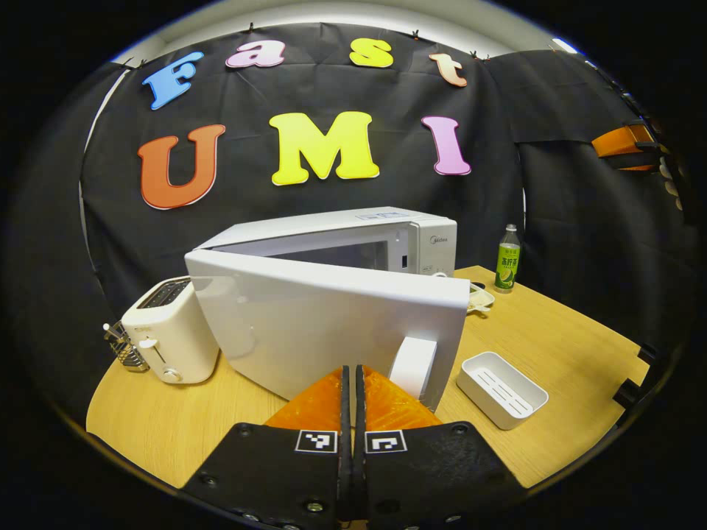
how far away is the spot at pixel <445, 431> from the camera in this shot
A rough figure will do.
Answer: About 6 cm from the camera.
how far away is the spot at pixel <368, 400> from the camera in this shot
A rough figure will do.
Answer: About 10 cm from the camera.
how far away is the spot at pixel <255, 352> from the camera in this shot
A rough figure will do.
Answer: About 24 cm from the camera.
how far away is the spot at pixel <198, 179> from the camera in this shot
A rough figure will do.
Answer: About 54 cm from the camera.
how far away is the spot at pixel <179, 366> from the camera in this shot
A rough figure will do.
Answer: About 26 cm from the camera.
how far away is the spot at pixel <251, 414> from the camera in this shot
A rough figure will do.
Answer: About 25 cm from the camera.
